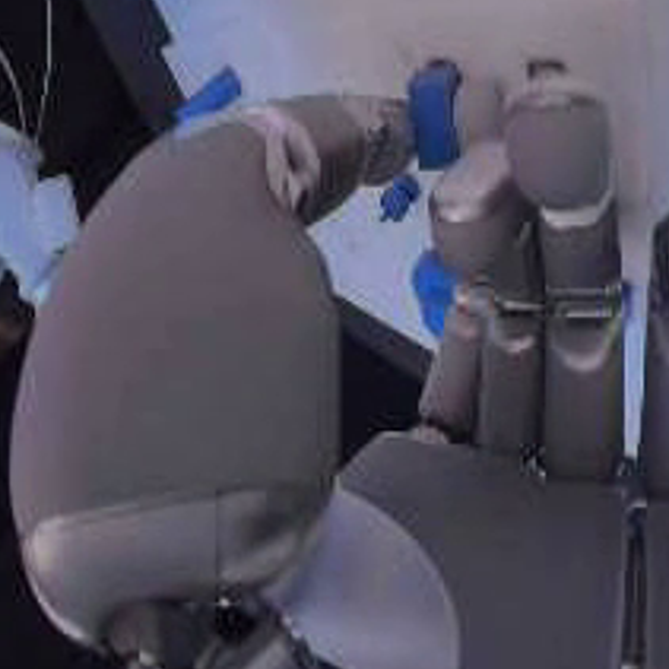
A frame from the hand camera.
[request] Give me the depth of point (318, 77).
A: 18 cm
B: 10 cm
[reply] A
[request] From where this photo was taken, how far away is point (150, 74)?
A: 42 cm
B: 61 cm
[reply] A
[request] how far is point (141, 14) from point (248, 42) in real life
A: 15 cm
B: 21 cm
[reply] B
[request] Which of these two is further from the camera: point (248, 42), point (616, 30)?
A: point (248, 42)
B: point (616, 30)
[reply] A
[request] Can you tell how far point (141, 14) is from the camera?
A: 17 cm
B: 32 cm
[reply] B
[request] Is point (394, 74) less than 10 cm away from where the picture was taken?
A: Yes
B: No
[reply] B
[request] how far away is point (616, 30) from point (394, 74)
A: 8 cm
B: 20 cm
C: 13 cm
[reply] A
